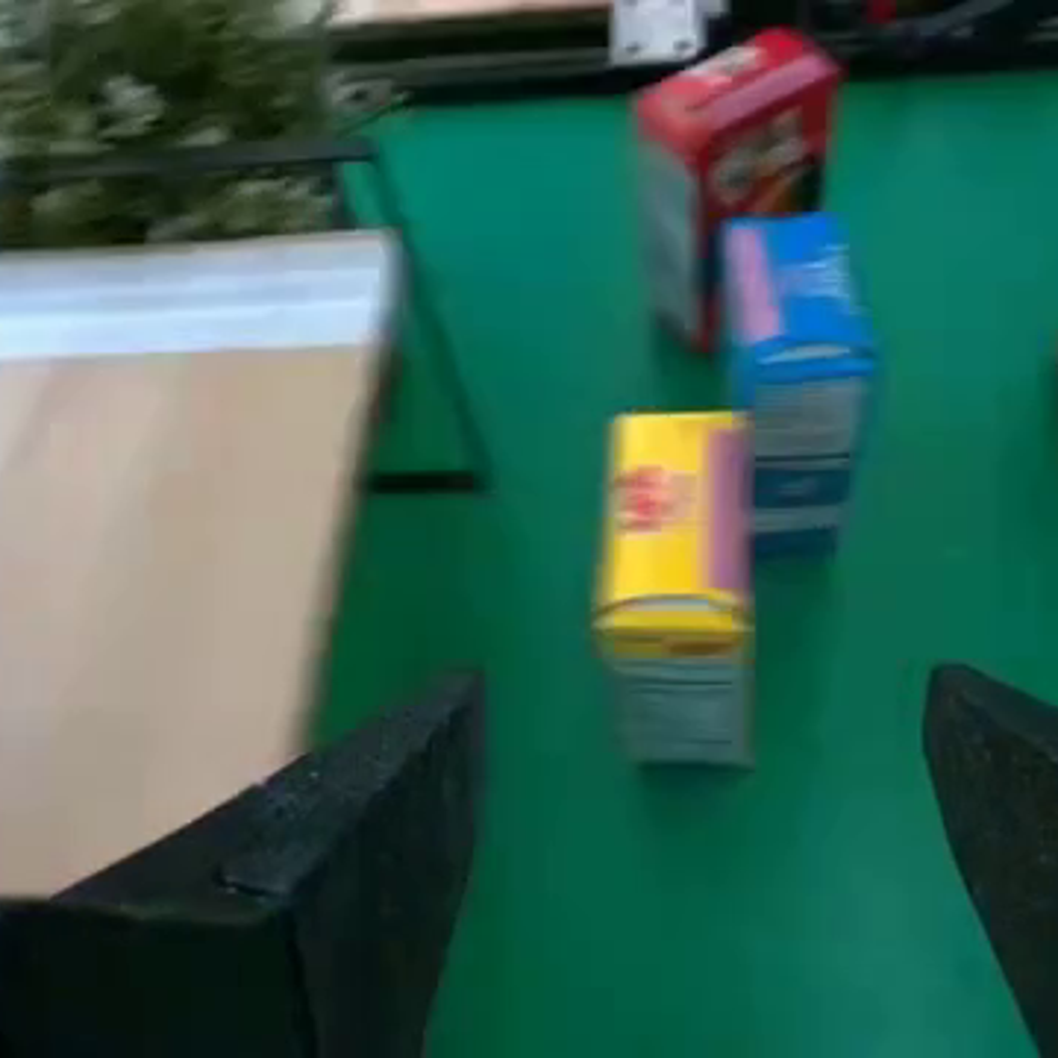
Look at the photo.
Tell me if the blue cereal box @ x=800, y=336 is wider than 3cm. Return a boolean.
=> True
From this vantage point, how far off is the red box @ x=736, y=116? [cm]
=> 36.7cm.
